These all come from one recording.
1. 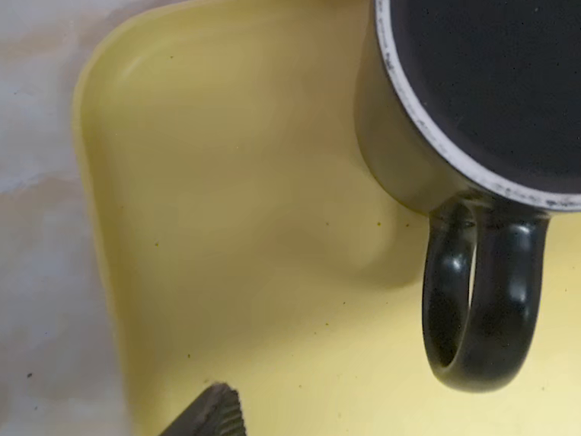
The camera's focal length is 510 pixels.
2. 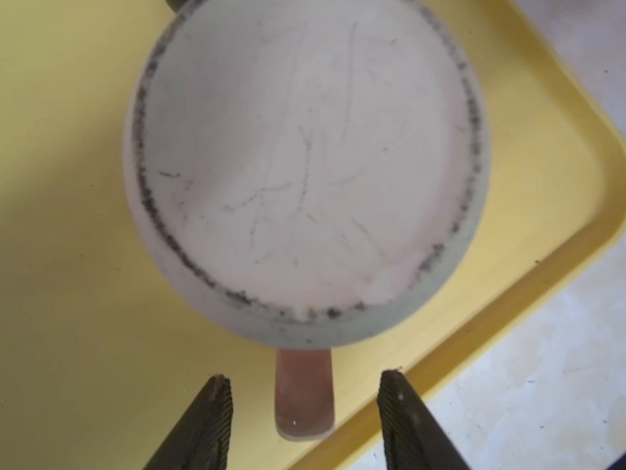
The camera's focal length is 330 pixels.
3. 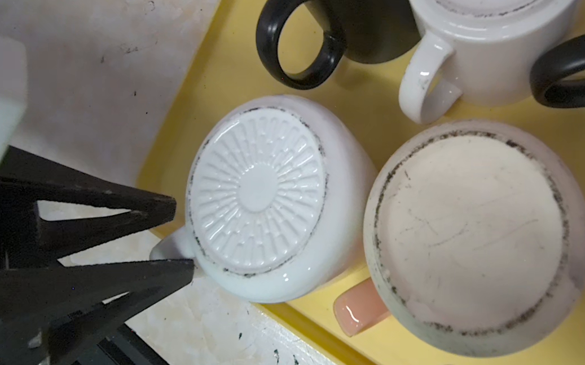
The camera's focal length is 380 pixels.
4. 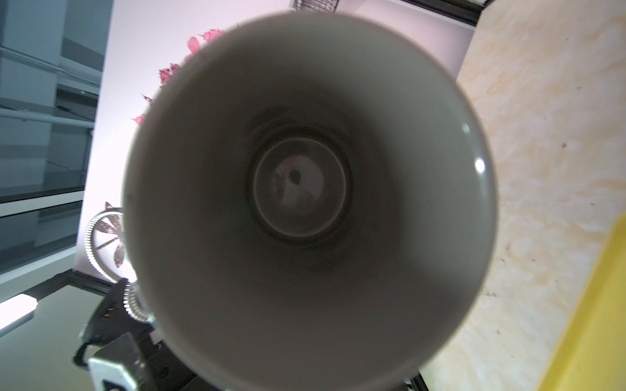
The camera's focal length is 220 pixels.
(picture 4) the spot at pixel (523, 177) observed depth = 30 cm
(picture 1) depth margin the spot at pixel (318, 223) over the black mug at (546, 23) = 10 cm
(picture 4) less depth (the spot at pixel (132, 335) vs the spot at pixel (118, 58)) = the spot at pixel (132, 335)
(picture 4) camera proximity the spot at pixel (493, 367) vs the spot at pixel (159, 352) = the spot at pixel (159, 352)
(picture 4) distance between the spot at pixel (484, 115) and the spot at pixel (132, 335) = 57 cm
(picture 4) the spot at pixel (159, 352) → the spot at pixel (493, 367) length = 37 cm
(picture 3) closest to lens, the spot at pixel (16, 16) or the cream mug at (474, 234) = the cream mug at (474, 234)
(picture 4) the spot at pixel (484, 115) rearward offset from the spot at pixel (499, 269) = 11 cm
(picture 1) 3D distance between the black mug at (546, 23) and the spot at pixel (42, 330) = 18 cm
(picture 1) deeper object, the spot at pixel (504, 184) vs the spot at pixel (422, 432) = the spot at pixel (422, 432)
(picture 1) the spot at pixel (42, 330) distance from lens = 20 cm
